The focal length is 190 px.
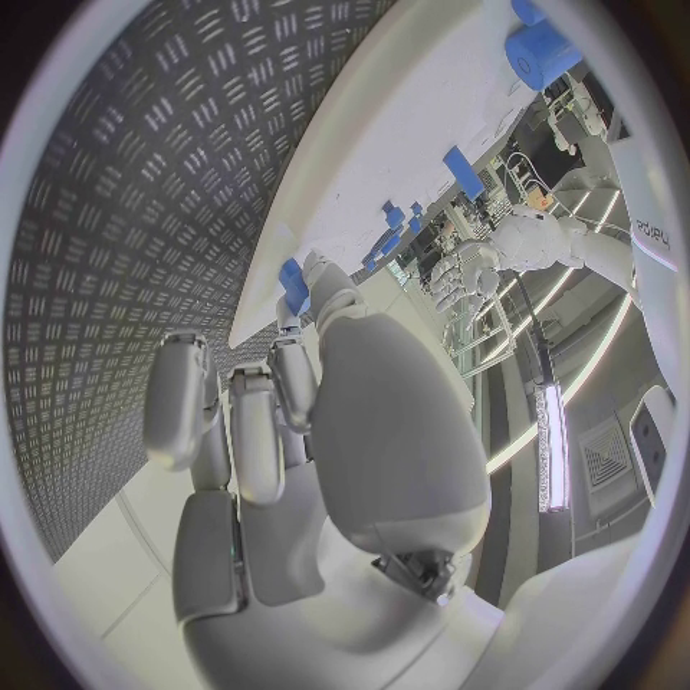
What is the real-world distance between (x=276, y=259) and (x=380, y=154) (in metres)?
0.07

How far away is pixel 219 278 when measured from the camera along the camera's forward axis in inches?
3.50

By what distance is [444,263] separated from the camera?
0.35 metres

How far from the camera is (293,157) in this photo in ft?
0.21

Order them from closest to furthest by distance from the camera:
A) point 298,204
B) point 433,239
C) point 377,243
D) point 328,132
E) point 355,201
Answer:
1. point 328,132
2. point 298,204
3. point 355,201
4. point 377,243
5. point 433,239

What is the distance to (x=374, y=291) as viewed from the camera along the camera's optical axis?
4.786ft

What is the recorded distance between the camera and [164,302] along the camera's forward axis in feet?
0.22

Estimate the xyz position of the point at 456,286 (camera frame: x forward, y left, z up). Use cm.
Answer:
(35.5, -24.3, 9.7)

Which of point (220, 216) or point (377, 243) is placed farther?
point (377, 243)

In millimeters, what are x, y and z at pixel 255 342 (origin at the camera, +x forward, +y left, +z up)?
(226, 102, 2)

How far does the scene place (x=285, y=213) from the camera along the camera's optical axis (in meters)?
0.08

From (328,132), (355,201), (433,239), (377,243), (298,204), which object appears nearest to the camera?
(328,132)

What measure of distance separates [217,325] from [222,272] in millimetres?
47

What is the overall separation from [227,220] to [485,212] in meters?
0.99

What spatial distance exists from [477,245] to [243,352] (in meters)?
0.45

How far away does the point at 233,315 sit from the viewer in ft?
0.43

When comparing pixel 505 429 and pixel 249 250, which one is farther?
pixel 505 429

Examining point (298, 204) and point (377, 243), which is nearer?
point (298, 204)

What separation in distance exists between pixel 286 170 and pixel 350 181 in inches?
1.09

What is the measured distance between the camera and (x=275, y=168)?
6.3cm

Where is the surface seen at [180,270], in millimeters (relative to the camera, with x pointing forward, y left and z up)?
(63, 66, 25)

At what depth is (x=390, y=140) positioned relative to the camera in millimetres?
63

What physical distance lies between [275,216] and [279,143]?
28mm
